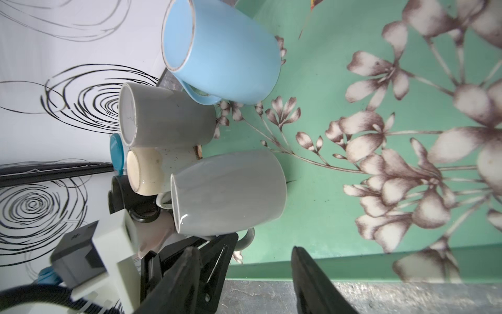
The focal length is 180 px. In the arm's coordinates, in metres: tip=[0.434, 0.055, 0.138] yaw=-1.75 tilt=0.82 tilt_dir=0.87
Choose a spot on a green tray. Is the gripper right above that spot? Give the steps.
Green tray: at (429, 237)
Where the gripper would land: (322, 199)
Offset right in the image ≈ 0.079 m
Offset up in the image ≈ -0.010 m
Image right, in the arm's axes = (cos(yaw), sin(yaw)) = (cos(-1.75), sin(-1.75)) = (-0.178, -0.984)
Image up, in the arm's axes = (-sin(yaw), cos(yaw)) = (0.984, -0.178)
Move = offset right × image right + offset up × image up = 0.079 × (-0.178, -0.984) + (-0.010) × (0.984, -0.178) = (-0.024, -0.076) m
New position = tip + move = (0.434, 0.055) + (-0.024, -0.076) = (0.410, -0.021) m
Length of the move = √((-0.024)² + (-0.076)²) = 0.080 m
Lined up (within 0.02 m)? 0.080 ≥ 0.02, so no
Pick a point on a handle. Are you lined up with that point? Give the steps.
Handle: at (208, 100)
Where the gripper would land: (322, 199)
Offset right in the image ≈ -0.116 m
Offset up in the image ≈ 0.101 m
Image right, in the arm's axes = (cos(yaw), sin(yaw)) = (cos(-1.75), sin(-1.75)) = (-0.178, -0.984)
Image up, in the arm's axes = (-sin(yaw), cos(yaw)) = (0.984, -0.178)
Move = offset right × image right + offset up × image up = -0.116 × (-0.178, -0.984) + 0.101 × (0.984, -0.178) = (0.120, 0.096) m
New position = tip + move = (0.434, 0.055) + (0.120, 0.096) = (0.554, 0.151) m
Length of the move = √(0.120² + 0.096²) = 0.154 m
Lined up (within 0.02 m)? 0.154 ≥ 0.02, so no
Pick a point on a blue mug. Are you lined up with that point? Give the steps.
Blue mug: at (220, 52)
Where the gripper would land: (322, 199)
Offset right in the image ≈ -0.053 m
Offset up in the image ≈ 0.124 m
Image right, in the arm's axes = (cos(yaw), sin(yaw)) = (cos(-1.75), sin(-1.75)) = (-0.178, -0.984)
Image up, in the arm's axes = (-sin(yaw), cos(yaw)) = (0.984, -0.178)
Move = offset right × image right + offset up × image up = -0.053 × (-0.178, -0.984) + 0.124 × (0.984, -0.178) = (0.131, 0.030) m
New position = tip + move = (0.434, 0.055) + (0.131, 0.030) = (0.565, 0.085) m
Length of the move = √(0.131² + 0.030²) = 0.134 m
Lined up (within 0.02 m)? 0.134 ≥ 0.02, so no
